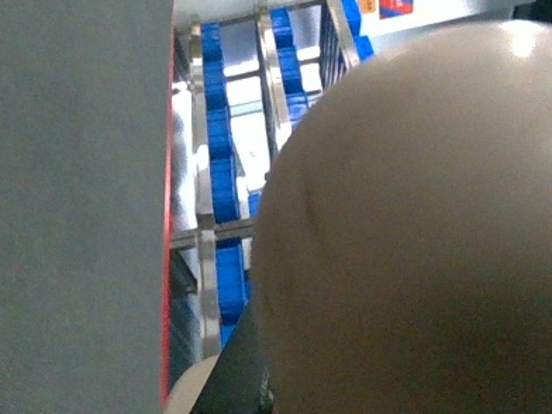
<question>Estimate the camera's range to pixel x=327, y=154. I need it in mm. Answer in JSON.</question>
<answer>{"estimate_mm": 65}</answer>
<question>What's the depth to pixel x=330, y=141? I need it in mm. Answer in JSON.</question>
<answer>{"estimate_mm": 65}</answer>
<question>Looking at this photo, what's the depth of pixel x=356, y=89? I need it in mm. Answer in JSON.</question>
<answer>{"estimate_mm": 66}</answer>
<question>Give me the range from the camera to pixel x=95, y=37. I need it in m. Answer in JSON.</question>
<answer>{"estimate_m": 0.624}</answer>
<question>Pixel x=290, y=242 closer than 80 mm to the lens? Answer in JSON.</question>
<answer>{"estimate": true}</answer>
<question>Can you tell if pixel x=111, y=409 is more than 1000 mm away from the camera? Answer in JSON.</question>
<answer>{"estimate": false}</answer>
